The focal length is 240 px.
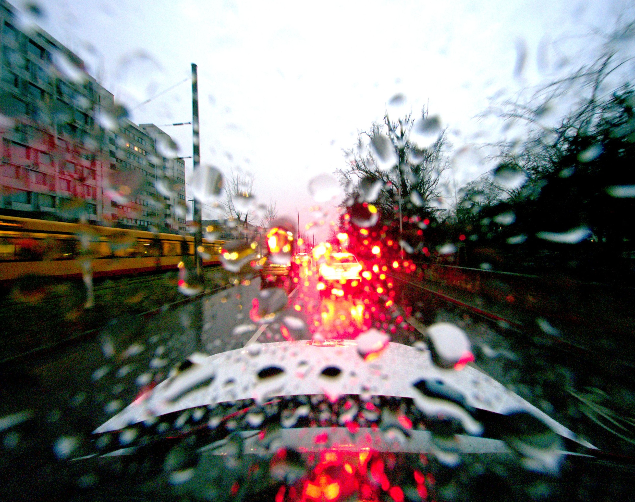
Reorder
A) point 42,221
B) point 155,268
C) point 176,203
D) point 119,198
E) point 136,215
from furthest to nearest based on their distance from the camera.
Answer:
1. point 176,203
2. point 136,215
3. point 119,198
4. point 155,268
5. point 42,221

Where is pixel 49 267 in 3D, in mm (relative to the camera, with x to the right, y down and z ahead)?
(-11802, 743, 10285)

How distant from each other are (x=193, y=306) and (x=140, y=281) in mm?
8134

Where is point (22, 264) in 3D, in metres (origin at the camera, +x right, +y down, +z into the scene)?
(-11.84, 0.56, 9.39)

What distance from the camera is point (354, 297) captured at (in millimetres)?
9137

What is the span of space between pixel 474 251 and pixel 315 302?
1077 cm

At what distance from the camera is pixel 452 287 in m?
8.91

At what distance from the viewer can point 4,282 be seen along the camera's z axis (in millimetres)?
8828

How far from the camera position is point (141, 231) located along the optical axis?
15799 mm

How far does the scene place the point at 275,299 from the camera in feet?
38.3

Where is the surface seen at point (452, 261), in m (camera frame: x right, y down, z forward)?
(7.21, 0.64, 13.13)

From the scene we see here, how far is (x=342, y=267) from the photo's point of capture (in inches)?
368

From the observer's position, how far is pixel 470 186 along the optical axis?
10.6 meters

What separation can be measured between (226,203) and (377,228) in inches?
778

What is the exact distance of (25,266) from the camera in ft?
31.1

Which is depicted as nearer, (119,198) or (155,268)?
(155,268)

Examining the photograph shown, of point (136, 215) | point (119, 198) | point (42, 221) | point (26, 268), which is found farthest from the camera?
point (136, 215)

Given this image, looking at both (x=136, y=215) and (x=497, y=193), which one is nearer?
(x=497, y=193)

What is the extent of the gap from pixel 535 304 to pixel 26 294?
16314mm

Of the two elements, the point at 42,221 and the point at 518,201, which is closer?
the point at 518,201

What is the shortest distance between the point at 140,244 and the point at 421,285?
17.0 metres

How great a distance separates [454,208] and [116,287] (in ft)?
50.4

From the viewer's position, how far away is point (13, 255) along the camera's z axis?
30.0 ft
